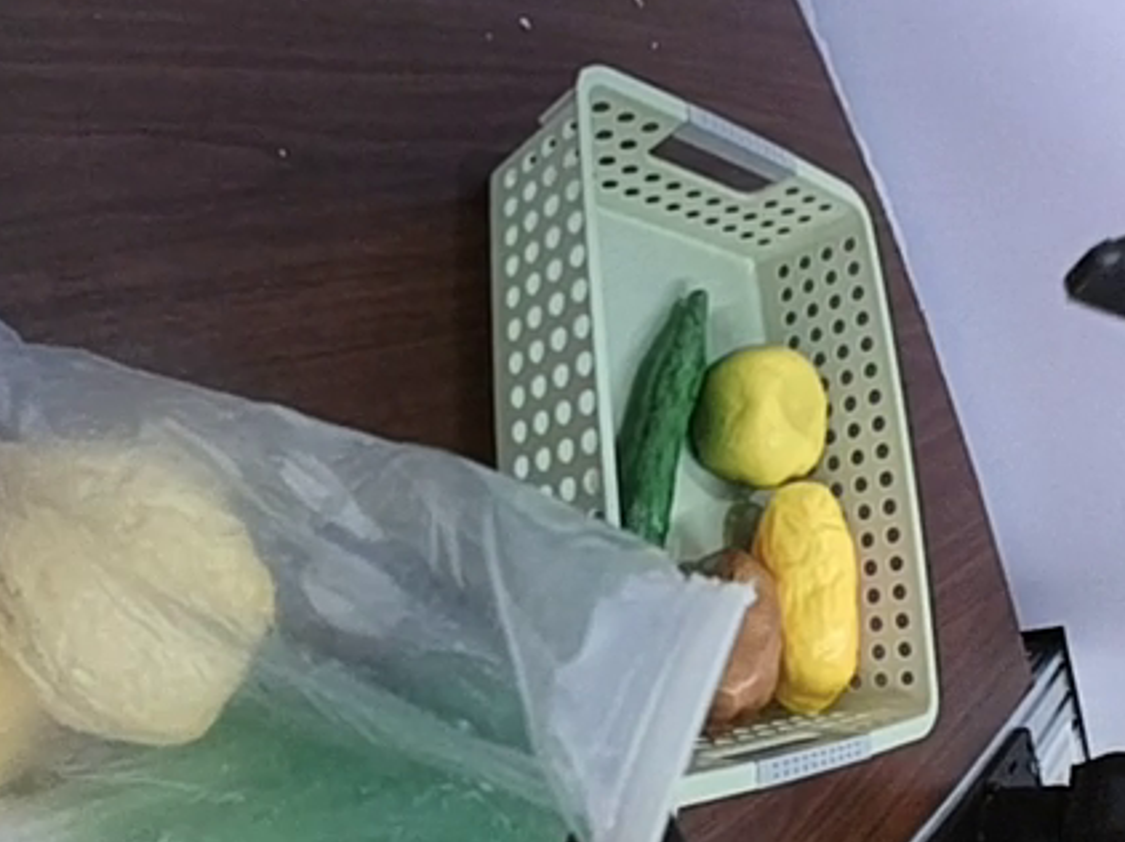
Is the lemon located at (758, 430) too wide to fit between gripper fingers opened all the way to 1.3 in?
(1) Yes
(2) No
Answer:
1
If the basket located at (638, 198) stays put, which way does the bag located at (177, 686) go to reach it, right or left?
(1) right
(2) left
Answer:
1
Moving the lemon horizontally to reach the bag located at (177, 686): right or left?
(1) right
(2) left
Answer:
2
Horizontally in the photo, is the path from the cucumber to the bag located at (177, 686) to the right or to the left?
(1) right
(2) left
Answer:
2
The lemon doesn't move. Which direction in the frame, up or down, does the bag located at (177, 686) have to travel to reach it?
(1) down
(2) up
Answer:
2
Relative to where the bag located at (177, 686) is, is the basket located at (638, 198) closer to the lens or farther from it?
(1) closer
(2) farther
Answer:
2
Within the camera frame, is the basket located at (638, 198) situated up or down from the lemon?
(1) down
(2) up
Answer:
2
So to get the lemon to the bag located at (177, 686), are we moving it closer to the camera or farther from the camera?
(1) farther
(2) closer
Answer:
2
